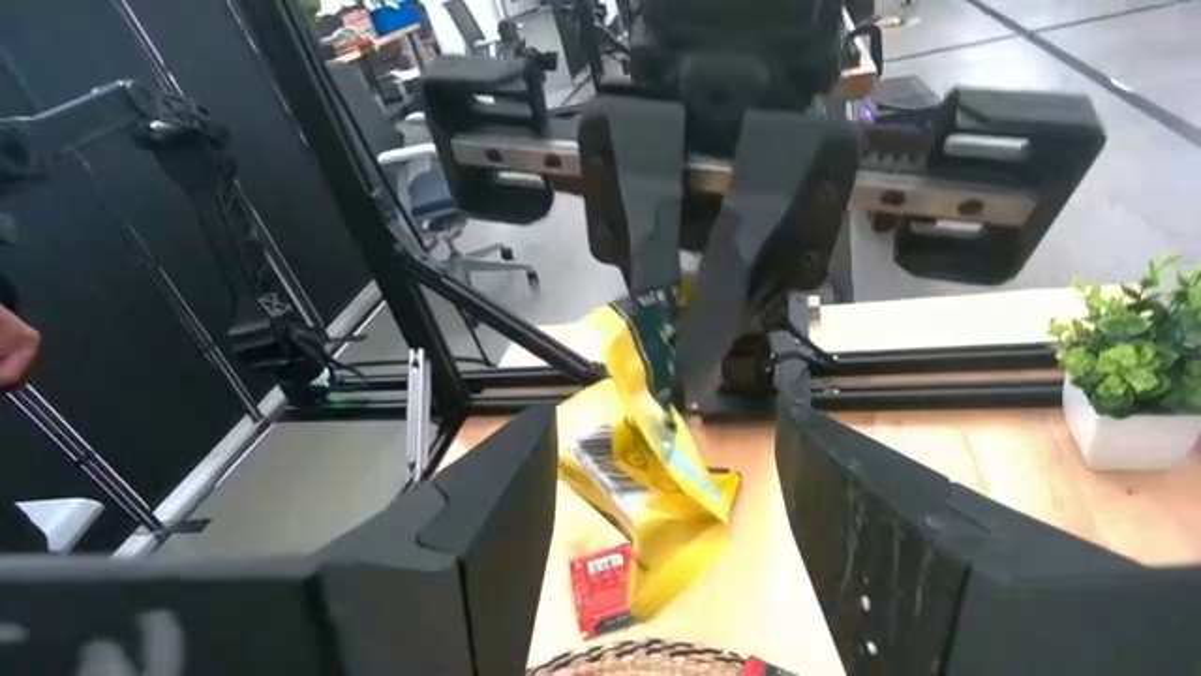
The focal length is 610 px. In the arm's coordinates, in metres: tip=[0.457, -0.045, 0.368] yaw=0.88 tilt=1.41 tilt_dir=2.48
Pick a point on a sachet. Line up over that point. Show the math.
Sachet: at (648, 442)
Where the gripper would land: (670, 511)
Offset right in the picture ≈ -0.002 m
Offset up in the picture ≈ 0.005 m
Picture right, in the arm's axes = (cos(yaw), sin(yaw)) = (cos(0.88), sin(0.88)) = (0.637, 0.771)
Picture up, in the arm's axes = (-sin(yaw), cos(yaw)) = (-0.771, 0.637)
Move = offset right · picture right + offset up · picture up = -0.002 · (0.637, 0.771) + 0.005 · (-0.771, 0.637) = (-0.005, 0.002) m
New position = tip + move = (0.457, -0.045) + (-0.005, 0.002) = (0.452, -0.043) m
Distance to move = √((-0.005)² + 0.002²) = 0.005 m
Lined up before moving (within 0.02 m)? 0.005 < 0.02, so yes
